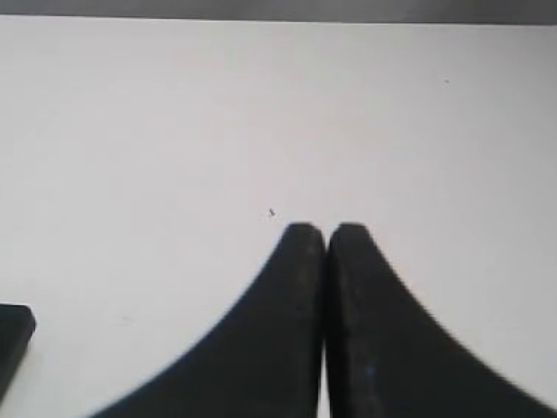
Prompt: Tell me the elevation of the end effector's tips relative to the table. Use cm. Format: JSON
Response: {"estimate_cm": 18.4}

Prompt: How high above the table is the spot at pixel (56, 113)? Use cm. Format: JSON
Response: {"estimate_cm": 0.0}

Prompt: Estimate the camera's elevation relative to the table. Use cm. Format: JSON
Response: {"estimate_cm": 27.3}

